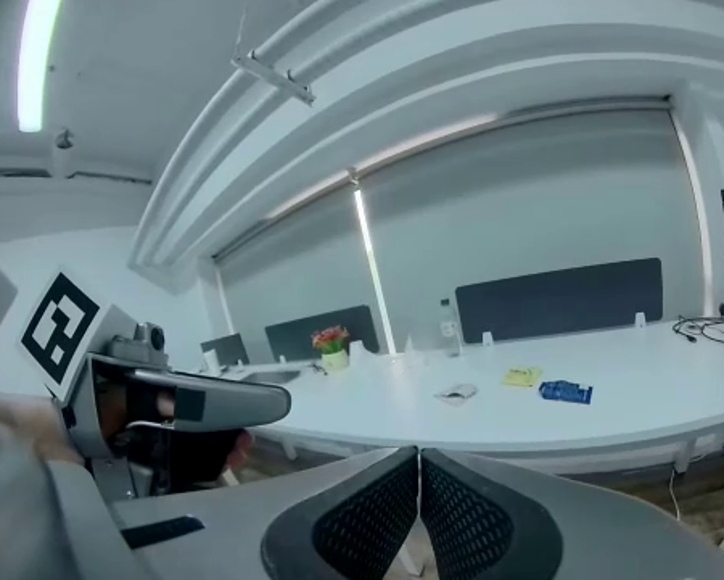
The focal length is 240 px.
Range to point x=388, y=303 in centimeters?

About 139.5 cm.

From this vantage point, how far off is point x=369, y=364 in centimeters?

About 101.1 cm.

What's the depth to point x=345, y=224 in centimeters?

About 152.0 cm.

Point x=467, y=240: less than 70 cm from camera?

No.

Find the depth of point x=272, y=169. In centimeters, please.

About 155.1 cm.

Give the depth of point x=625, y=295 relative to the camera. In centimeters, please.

About 54.4 cm.

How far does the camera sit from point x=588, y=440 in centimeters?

About 23.9 cm.

